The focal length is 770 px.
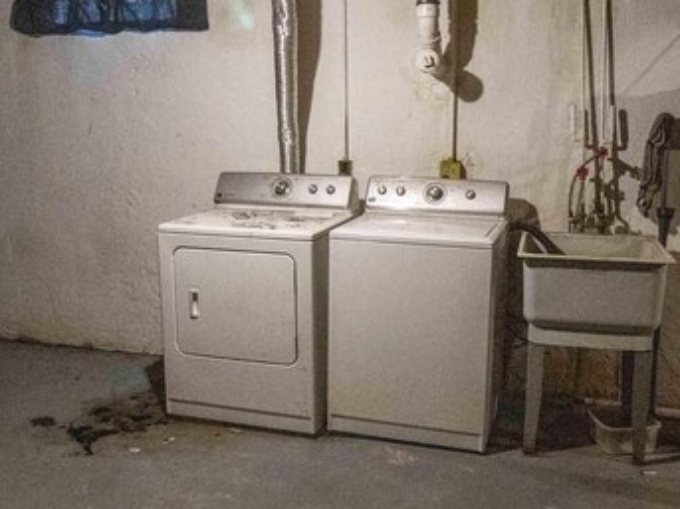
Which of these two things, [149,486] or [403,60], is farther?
[403,60]

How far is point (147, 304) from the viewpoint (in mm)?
4617

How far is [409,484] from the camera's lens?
2968 mm

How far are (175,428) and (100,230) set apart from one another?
5.08 ft

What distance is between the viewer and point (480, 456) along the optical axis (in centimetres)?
317

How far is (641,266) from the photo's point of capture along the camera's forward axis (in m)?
2.84

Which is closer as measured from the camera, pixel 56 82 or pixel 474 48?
pixel 474 48

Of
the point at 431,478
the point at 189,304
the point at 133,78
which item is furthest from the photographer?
the point at 133,78

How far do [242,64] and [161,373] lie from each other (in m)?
1.73

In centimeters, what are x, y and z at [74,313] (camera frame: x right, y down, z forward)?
(-159, 36, 482)

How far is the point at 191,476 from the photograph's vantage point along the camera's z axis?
311cm

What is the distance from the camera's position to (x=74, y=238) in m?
4.72

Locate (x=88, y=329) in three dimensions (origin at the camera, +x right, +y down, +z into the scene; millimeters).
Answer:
(-1502, 459, 4797)

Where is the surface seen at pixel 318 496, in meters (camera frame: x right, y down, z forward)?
(-0.08, 0.92, 2.91)

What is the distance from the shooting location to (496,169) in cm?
375

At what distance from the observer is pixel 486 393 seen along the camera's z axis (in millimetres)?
3145

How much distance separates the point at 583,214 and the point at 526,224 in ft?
0.90

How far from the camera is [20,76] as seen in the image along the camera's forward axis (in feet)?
15.4

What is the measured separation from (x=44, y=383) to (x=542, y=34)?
3.10m

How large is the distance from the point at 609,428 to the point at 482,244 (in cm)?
95

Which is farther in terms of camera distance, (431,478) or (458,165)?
(458,165)

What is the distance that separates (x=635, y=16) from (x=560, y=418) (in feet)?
6.16

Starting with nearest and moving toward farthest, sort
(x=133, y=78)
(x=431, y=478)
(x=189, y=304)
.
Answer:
(x=431, y=478) < (x=189, y=304) < (x=133, y=78)
